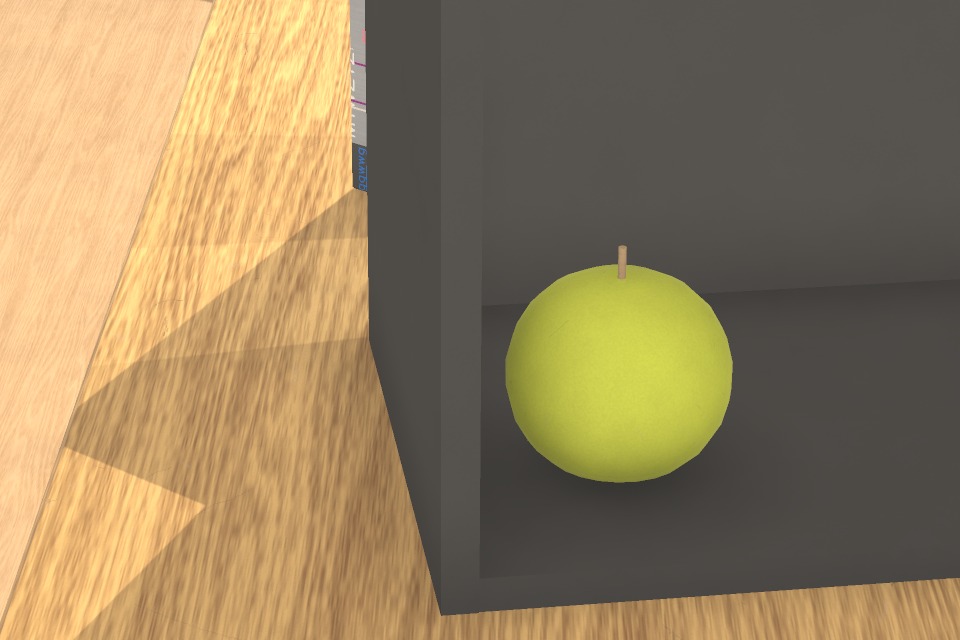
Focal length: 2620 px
Along the camera's viewing axis, the surface at (108, 227) is 105.8 in out.
From where the picture was taken, the surface at (45, 531) is about 32.0 in away.
The distance between the camera and the surface at (851, 295) comes out to 37.5 in.
